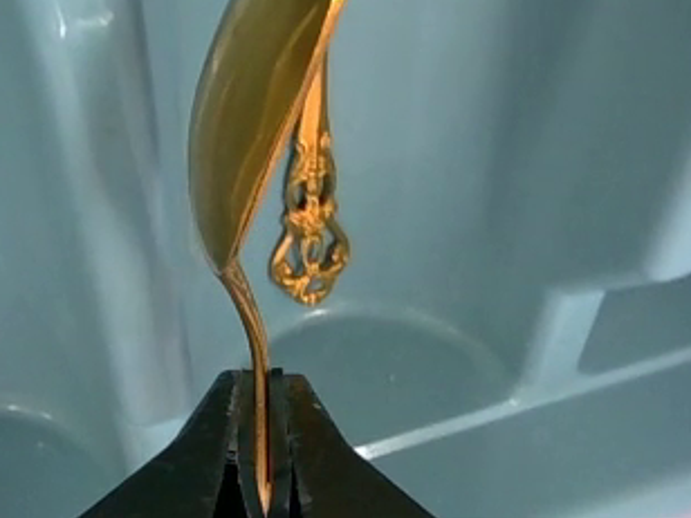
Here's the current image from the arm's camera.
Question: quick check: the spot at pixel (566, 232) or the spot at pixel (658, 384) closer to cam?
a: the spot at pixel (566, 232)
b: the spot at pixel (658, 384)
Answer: a

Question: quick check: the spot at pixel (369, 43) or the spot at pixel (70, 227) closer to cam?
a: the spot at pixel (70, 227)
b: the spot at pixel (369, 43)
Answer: a

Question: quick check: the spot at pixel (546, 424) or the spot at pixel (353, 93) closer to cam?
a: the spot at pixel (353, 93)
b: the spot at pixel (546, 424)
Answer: a

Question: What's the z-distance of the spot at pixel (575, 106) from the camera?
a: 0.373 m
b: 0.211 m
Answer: b

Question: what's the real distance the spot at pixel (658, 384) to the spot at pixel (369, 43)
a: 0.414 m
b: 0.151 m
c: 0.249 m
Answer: b

